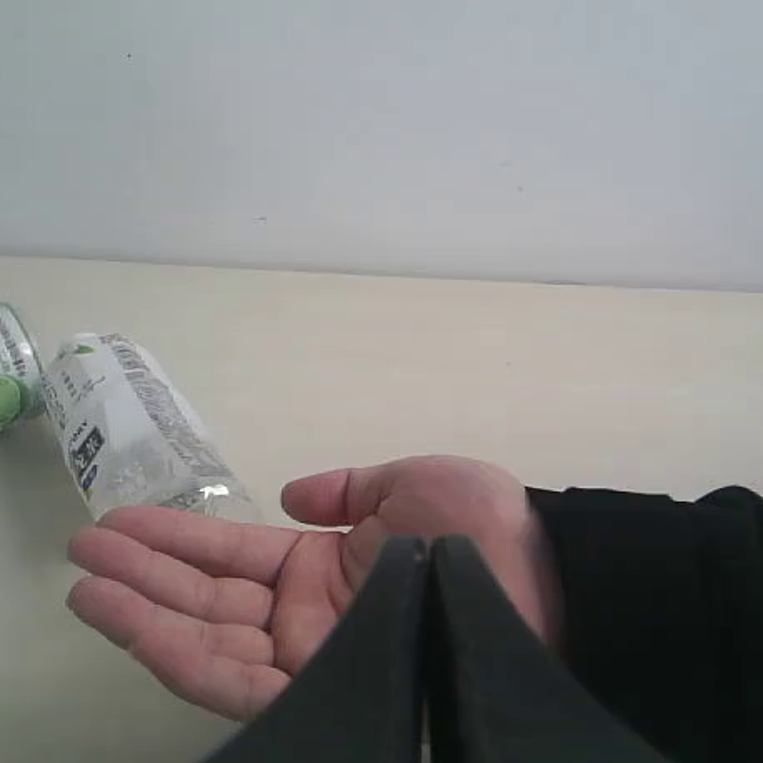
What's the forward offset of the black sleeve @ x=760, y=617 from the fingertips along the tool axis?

8.3 centimetres.

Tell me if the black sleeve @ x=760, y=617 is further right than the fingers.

Yes.

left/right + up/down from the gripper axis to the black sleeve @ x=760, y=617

9.2 centimetres to the right; 6.9 centimetres down.

